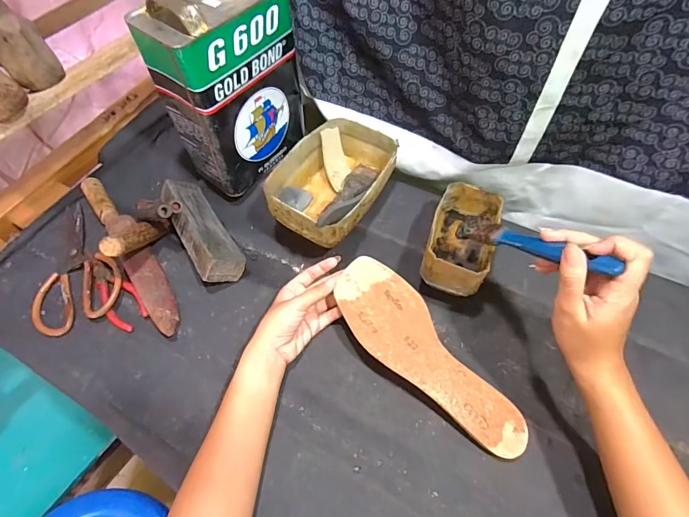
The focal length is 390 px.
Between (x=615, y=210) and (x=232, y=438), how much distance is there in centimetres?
67.9

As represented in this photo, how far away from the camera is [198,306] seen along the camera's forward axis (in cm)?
47.9

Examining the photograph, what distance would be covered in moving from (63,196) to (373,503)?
1.940ft

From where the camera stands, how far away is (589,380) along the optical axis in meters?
0.337

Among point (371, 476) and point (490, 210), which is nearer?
point (371, 476)

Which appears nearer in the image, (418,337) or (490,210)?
(418,337)

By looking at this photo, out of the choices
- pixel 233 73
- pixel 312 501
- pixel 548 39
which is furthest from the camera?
pixel 548 39

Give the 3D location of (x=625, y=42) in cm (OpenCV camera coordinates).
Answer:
(33.5, -26.1, 47.6)

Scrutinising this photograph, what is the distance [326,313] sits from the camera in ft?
1.521

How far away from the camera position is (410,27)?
0.577 meters

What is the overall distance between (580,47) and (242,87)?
41.6cm

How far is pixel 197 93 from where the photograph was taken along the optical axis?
0.411 meters

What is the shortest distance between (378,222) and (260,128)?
20.8 centimetres

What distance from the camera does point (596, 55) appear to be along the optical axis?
49.1 centimetres

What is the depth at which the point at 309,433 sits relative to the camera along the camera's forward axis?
0.408 meters

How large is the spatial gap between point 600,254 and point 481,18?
34.4 cm

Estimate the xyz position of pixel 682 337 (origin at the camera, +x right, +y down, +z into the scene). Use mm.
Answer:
(370, 86, 460)

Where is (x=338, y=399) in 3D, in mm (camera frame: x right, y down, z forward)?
(-9, 150, 425)

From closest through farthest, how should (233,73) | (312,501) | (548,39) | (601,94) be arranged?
1. (312,501)
2. (233,73)
3. (548,39)
4. (601,94)

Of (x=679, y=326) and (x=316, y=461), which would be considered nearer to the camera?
(x=316, y=461)

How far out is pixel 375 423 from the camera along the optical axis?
1.363 feet

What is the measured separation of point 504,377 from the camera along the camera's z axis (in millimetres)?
465

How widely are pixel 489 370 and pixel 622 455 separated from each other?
156 mm
